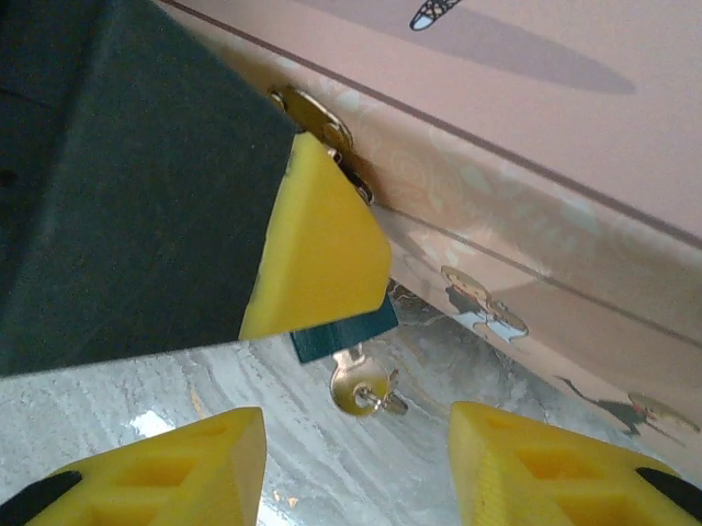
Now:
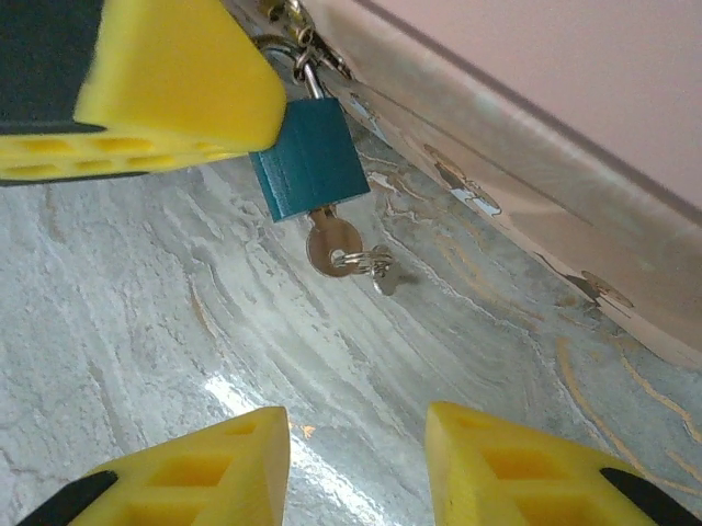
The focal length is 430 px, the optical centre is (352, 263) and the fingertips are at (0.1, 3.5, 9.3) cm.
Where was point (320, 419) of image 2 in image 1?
[302, 492]
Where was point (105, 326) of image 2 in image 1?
[107, 417]
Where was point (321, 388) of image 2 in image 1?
[303, 468]
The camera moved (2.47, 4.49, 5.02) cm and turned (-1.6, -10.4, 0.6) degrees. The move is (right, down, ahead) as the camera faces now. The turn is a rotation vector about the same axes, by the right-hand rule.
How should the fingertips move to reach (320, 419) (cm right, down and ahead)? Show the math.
Same point in image 1: (302, 492)
Lens distortion: small
With the camera's turn undone = (302, 492) rotated by (1.6, 10.4, -0.6) degrees = (383, 476)
Parallax in x = 383 − 320 = 63 px
Pixels from centre = 383 − 352 = 31 px
Depth = (focal length × move right − pixels from centre × move ahead) / parallax = (430 × 2.47 − 31 × 5.02) / 63 = (1062.1 − 155.62) / 63 = 906.48 / 63 = 14.4 cm
Right of the camera = (x − centre x) × depth / focal length = (320 − 352) × 14.4 / 430 = -1.1 cm
Down from the camera = (y − centre y) × depth / focal length = (419 − 263) × 14.4 / 430 = 5.2 cm
Offset = (right, down, depth) − fingertips = (-1.1, 5.2, 14.4) − (0.1, 3.5, 9.3) = (-1.2, 1.7, 5.1) cm
Between the fingers? no
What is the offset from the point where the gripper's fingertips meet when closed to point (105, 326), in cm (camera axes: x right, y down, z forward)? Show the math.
Same point in image 1: (107, 417)
Lens distortion: small
With the camera's turn undone = (107, 417) rotated by (1.6, 10.4, -0.6) degrees = (205, 394)
Parallax in x = 205 − 105 = 100 px
Pixels from centre = 205 − 352 = -147 px
Depth = (focal length × move right − pixels from centre × move ahead) / parallax = (430 × 2.47 − (-147) × 5.02) / 100 = (1062.1 − (-737.94)) / 100 = 1800.04 / 100 = 18.0 cm
Right of the camera = (x − centre x) × depth / focal length = (105 − 352) × 18.0 / 430 = -10.3 cm
Down from the camera = (y − centre y) × depth / focal length = (326 − 263) × 18.0 / 430 = 2.6 cm
Offset = (right, down, depth) − fingertips = (-10.3, 2.6, 18.0) − (0.1, 3.5, 9.3) = (-10.4, -0.9, 8.7) cm
Between the fingers? no
